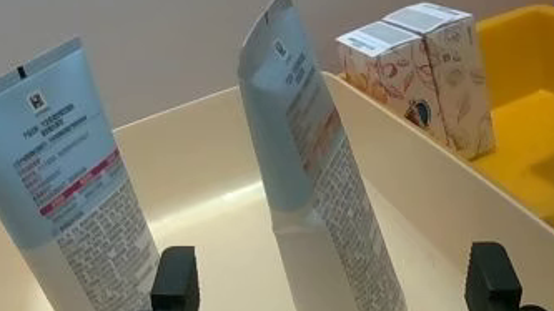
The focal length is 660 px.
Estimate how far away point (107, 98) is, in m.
0.46
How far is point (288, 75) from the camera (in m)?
0.24
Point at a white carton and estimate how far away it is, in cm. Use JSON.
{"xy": [448, 30], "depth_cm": 40.6}
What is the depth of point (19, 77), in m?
0.26
